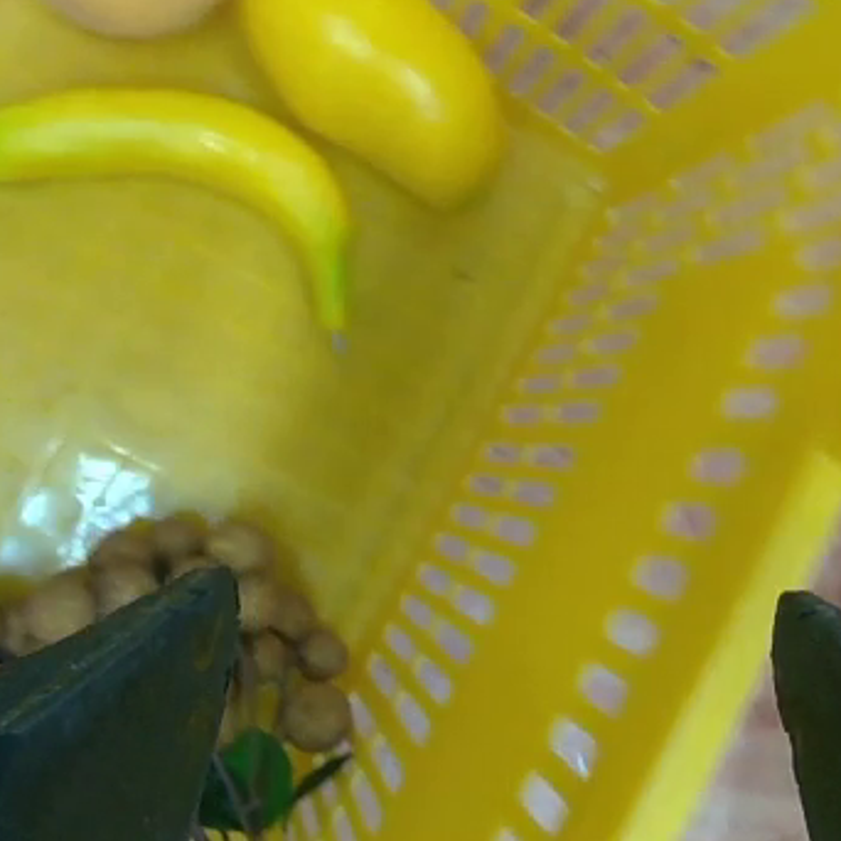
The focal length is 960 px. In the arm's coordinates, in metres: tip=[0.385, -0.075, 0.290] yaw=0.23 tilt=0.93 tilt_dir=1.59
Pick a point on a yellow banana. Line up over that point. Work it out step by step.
Yellow banana: at (212, 143)
Where the gripper would land: (336, 541)
Offset right in the picture ≈ -0.053 m
Offset up in the picture ≈ 0.149 m
Picture right, in the arm's axes = (cos(yaw), sin(yaw)) = (cos(0.23), sin(0.23)) = (0.974, 0.228)
Picture up, in the arm's axes = (-sin(yaw), cos(yaw)) = (-0.228, 0.974)
Move = offset right × picture right + offset up × picture up = -0.053 × (0.974, 0.228) + 0.149 × (-0.228, 0.974) = (-0.086, 0.133) m
Target = tip + move = (0.385, -0.075) + (-0.086, 0.133) = (0.299, 0.058) m
Distance to move = √((-0.086)² + 0.133²) = 0.158 m
Lined up already (within 0.02 m)? 0.158 ≥ 0.02, so no
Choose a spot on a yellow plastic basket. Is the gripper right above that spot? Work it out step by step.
Yellow plastic basket: at (606, 409)
Where the gripper would land: (336, 541)
Offset right in the picture ≈ 0.079 m
Offset up in the picture ≈ 0.049 m
Picture right, in the arm's axes = (cos(yaw), sin(yaw)) = (cos(0.23), sin(0.23)) = (0.974, 0.228)
Picture up, in the arm's axes = (-sin(yaw), cos(yaw)) = (-0.228, 0.974)
Move = offset right × picture right + offset up × picture up = 0.079 × (0.974, 0.228) + 0.049 × (-0.228, 0.974) = (0.066, 0.066) m
Target = tip + move = (0.385, -0.075) + (0.066, 0.066) = (0.451, -0.009) m
Distance to move = √(0.066² + 0.066²) = 0.093 m
Lined up (within 0.02 m)? 0.093 ≥ 0.02, so no
